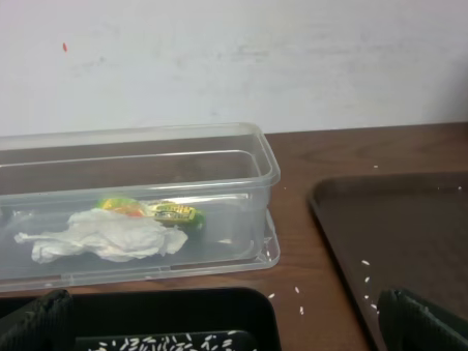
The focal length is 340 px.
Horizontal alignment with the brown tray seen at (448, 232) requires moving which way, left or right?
Right.

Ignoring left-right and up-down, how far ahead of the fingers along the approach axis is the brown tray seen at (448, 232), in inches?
9.2 inches.

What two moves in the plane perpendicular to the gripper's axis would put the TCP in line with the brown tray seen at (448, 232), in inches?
9.6 inches to the right, 5.2 inches down.

